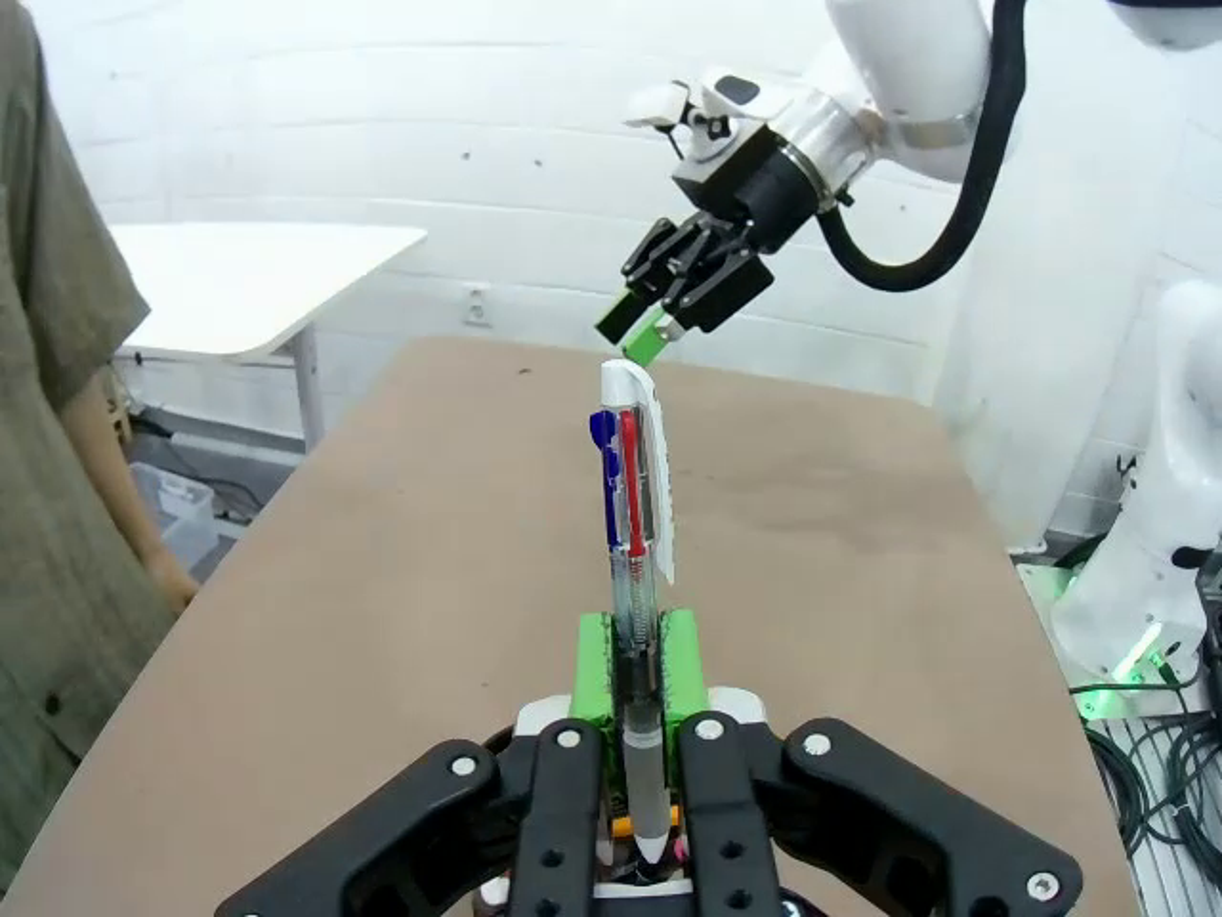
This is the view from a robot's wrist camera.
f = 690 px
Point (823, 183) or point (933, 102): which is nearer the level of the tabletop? Point (823, 183).
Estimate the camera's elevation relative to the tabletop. 310 millimetres.
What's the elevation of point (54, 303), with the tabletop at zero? 162 millimetres.
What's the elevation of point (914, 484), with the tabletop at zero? 0 millimetres.
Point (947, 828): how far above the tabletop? 235 millimetres.
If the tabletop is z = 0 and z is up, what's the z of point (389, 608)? 0 millimetres.
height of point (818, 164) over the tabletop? 260 millimetres.
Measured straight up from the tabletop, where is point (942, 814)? 234 millimetres.
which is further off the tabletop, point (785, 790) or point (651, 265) Point (785, 790).
